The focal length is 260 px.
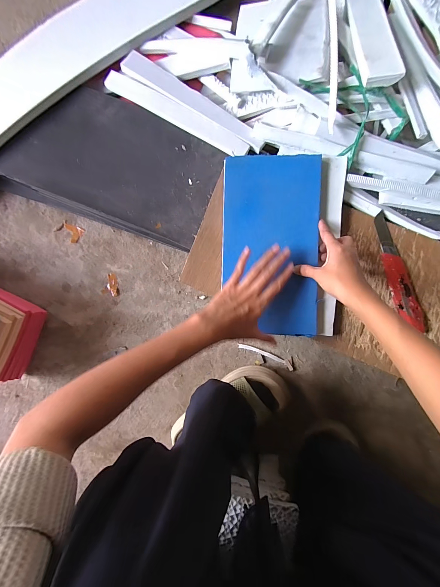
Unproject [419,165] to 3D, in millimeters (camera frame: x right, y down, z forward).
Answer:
(308, -197, 400)

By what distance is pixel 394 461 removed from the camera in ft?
1.589

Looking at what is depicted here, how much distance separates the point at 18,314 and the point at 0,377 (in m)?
0.137

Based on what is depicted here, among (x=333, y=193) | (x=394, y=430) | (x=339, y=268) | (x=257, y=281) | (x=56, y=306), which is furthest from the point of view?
(x=56, y=306)

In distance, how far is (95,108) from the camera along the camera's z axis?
18.62 inches

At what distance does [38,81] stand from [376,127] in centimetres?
64.8

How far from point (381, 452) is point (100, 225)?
709 mm

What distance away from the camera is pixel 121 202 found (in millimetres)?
476

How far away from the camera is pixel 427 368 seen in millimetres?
240

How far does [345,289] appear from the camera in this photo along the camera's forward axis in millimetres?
321

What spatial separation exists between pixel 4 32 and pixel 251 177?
2.102 ft

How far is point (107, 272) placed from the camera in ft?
1.768

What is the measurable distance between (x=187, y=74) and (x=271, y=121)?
17.2cm

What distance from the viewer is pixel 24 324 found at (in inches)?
19.66

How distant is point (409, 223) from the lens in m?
0.421

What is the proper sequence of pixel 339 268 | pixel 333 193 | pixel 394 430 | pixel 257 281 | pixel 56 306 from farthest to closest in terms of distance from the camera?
pixel 56 306 → pixel 394 430 → pixel 333 193 → pixel 257 281 → pixel 339 268

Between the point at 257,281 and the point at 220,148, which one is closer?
the point at 257,281

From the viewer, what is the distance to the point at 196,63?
17.90 inches

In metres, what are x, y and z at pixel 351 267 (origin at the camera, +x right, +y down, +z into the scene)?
(0.170, -0.033, 0.335)

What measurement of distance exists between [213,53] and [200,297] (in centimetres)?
43.1

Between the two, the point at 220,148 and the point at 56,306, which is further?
the point at 56,306

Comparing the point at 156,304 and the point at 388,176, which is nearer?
the point at 388,176

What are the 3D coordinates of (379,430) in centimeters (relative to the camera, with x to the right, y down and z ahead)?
(30.4, 26.2, 49.5)
